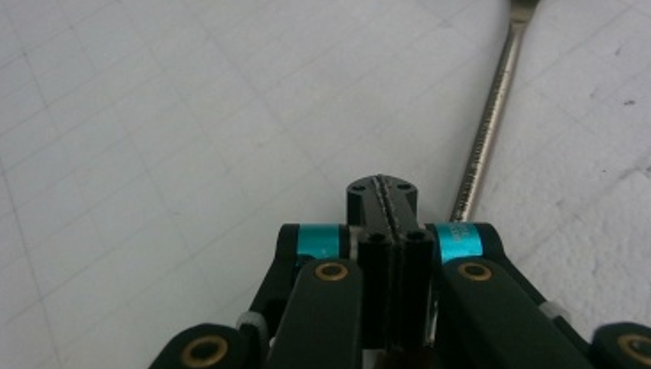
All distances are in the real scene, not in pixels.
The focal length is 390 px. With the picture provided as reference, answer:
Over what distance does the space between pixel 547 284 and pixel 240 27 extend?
0.472 ft

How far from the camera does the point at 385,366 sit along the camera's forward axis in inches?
3.20

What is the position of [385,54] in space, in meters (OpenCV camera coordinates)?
(0.022, -0.047, 0.140)

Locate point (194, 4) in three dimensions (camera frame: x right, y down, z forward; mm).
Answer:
(-57, -79, 172)

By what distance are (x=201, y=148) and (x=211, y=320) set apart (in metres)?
0.059

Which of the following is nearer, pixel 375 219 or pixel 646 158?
pixel 375 219

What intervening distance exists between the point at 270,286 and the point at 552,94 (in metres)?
0.106

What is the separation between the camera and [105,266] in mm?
124

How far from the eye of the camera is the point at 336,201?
4.68 inches

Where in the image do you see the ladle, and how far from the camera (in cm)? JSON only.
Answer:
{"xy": [485, 126], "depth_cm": 12.0}

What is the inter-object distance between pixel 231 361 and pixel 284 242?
0.032 meters

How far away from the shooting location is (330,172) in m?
0.123

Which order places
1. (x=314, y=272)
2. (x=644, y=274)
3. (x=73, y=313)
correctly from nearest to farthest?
1. (x=314, y=272)
2. (x=644, y=274)
3. (x=73, y=313)

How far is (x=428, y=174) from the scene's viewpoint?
0.117 m

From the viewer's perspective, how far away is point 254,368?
0.190ft

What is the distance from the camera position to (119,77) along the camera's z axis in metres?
0.161

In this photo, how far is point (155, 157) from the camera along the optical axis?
5.49 inches

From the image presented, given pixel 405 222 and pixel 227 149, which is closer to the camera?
pixel 405 222
